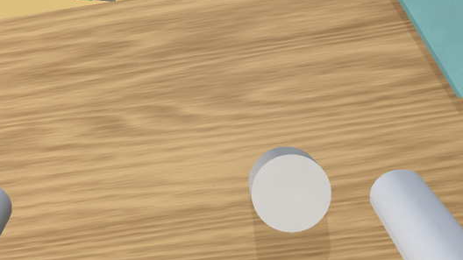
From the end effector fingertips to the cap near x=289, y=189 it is 7.0 inches.
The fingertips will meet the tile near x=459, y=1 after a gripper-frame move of 6.0 inches right, 0.3 inches up and 7.3 inches forward.
